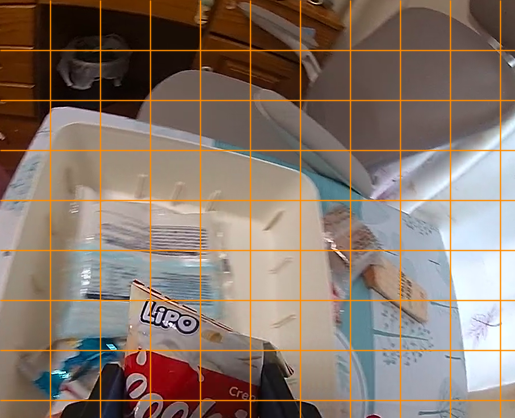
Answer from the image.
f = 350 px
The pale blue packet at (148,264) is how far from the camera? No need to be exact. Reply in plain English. The depth is 280 millimetres.
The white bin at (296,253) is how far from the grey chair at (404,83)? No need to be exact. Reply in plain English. Best guess: 509 millimetres.
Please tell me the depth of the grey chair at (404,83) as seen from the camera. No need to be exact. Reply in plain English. It's 642 millimetres away.
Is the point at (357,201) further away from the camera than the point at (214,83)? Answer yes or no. no
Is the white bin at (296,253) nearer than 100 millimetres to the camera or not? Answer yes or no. no
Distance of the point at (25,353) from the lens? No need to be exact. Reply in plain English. Roughly 210 millimetres.
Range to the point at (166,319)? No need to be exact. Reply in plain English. Maybe 102 millimetres.
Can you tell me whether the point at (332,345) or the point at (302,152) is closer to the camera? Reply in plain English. The point at (332,345) is closer to the camera.
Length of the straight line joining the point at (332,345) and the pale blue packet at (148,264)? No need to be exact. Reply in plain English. Close to 163 millimetres.
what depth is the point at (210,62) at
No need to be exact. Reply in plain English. It's roughly 991 millimetres from the lens.
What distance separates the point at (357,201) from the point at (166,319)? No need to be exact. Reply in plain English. approx 452 millimetres
